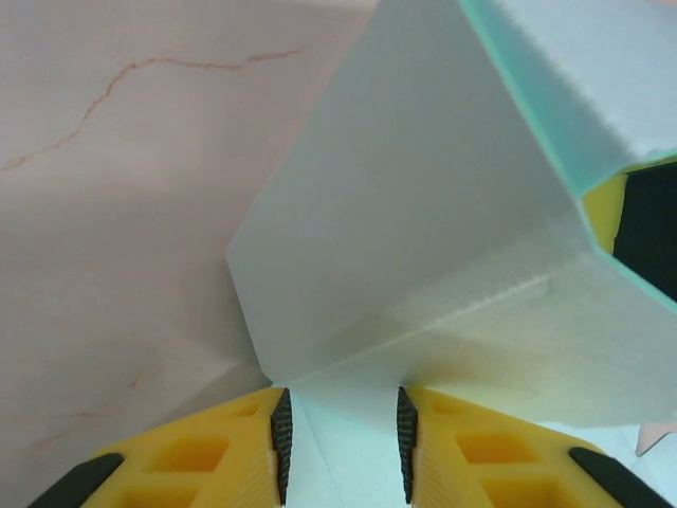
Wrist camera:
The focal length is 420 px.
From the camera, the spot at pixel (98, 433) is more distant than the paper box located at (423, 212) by 0.053 meters.
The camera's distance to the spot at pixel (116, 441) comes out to 0.113 meters.
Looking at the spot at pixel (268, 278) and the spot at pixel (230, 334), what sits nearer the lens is the spot at pixel (268, 278).
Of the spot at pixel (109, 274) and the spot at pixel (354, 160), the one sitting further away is the spot at pixel (109, 274).
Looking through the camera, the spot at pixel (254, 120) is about 0.159 meters away.
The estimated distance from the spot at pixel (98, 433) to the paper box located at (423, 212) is 0.108 meters.
